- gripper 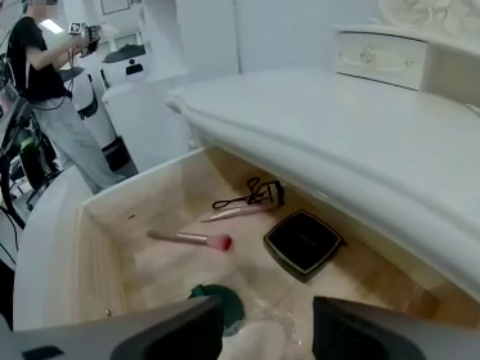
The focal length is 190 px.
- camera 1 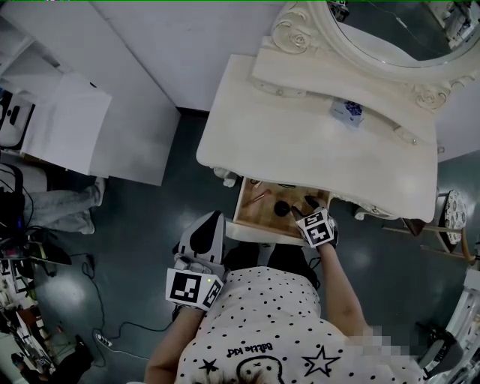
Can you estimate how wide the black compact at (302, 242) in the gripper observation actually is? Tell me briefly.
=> Probably around 65 mm.
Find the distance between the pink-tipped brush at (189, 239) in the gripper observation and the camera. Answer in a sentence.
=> The pink-tipped brush at (189, 239) in the gripper observation sits about 220 mm away.
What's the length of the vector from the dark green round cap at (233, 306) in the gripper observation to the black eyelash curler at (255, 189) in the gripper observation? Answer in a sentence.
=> It comes to 160 mm.
